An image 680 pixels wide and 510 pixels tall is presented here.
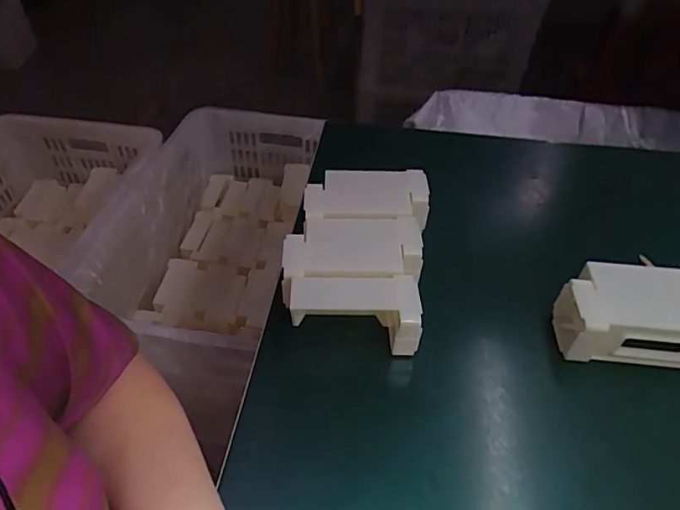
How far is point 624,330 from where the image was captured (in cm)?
41.2

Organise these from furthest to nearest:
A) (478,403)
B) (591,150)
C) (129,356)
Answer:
(591,150) → (478,403) → (129,356)

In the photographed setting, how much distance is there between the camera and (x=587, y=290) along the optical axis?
0.433 m

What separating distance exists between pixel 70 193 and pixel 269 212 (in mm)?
436

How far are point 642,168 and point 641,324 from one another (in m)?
0.367

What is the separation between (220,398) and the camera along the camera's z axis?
2.214 feet

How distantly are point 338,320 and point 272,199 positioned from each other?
605 mm

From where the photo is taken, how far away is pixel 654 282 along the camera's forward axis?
1.443 ft

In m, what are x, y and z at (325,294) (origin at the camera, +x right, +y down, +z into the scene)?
(-0.013, 0.034, 0.419)

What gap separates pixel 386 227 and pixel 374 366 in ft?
0.425

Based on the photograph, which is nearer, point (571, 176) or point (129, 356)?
point (129, 356)

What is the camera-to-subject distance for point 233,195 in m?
1.035

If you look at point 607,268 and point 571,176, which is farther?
point 571,176

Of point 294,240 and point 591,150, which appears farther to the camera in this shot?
point 591,150

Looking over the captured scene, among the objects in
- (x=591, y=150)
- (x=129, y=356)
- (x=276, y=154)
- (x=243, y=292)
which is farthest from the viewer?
(x=276, y=154)

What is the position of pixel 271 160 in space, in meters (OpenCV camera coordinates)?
(-0.142, -0.194, 1.012)

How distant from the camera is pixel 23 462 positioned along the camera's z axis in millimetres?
193

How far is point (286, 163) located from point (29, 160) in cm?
52.9

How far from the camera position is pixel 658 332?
0.413 metres

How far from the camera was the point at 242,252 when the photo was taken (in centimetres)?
91.8

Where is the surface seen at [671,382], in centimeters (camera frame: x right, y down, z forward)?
(28.3, 10.9, 44.1)

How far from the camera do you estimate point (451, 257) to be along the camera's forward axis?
784 millimetres

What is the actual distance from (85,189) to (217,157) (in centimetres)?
29.0
